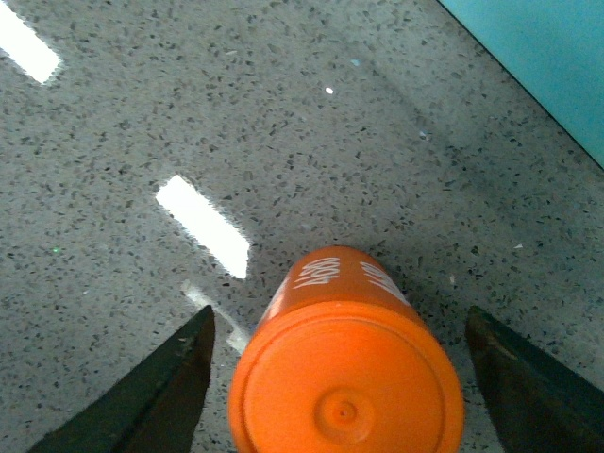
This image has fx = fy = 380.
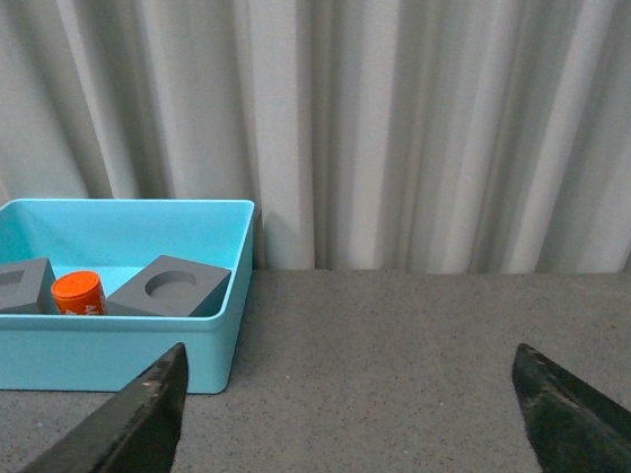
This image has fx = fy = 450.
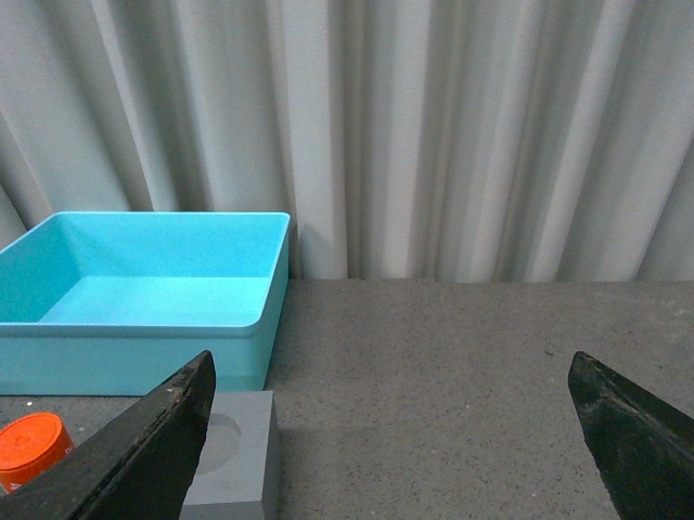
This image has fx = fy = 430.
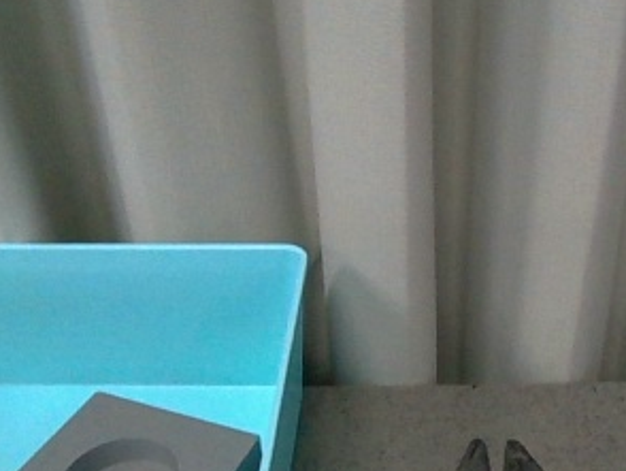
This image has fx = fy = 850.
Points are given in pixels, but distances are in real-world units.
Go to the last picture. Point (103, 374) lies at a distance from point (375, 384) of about 16.9 centimetres.
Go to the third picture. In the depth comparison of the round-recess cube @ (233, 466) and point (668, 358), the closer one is the round-recess cube @ (233, 466).
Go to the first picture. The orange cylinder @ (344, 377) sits 6.9 centimetres from the camera.
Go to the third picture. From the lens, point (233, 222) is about 57.5 centimetres away.
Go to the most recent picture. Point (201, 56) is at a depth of 46.3 centimetres.
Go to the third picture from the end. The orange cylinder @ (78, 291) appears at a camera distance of 42.7 centimetres.
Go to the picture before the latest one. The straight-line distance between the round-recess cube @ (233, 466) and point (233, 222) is 35.8 centimetres.
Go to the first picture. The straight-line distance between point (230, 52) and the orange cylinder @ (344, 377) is 12.6 centimetres.
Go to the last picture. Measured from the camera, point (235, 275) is 49.7 centimetres away.
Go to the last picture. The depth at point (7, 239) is 51.1 centimetres.
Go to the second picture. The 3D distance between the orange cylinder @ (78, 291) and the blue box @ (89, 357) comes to 7.2 centimetres.
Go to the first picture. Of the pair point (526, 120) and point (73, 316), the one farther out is point (73, 316).
